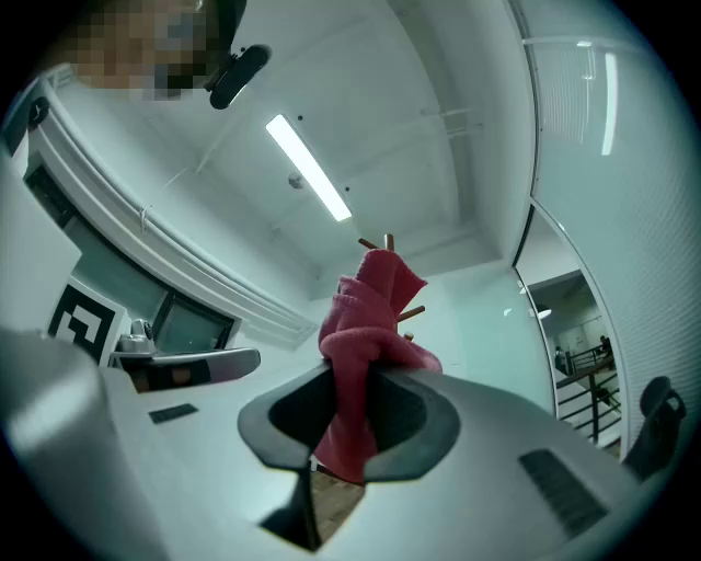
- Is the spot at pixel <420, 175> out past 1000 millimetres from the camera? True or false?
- true
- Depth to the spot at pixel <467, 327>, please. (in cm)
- roughly 148.3 centimetres
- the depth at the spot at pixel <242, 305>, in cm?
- roughly 193.4 centimetres
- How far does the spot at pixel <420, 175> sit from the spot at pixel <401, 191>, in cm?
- roughly 32.2 centimetres
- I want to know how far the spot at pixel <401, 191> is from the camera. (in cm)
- roughly 206.2 centimetres
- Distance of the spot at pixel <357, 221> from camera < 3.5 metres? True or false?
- true
